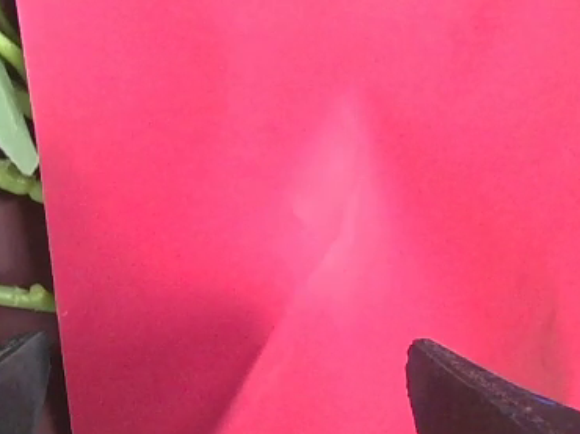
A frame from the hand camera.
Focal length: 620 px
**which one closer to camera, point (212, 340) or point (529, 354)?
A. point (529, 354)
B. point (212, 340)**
B

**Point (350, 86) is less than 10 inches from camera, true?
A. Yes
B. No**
A

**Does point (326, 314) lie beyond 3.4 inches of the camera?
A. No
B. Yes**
B

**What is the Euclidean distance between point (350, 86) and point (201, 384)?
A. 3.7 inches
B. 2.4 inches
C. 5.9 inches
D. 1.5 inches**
A

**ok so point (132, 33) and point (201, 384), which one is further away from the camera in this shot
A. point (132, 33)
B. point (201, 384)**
B

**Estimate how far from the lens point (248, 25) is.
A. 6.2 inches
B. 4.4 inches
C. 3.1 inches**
A

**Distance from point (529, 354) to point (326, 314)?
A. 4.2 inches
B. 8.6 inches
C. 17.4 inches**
A

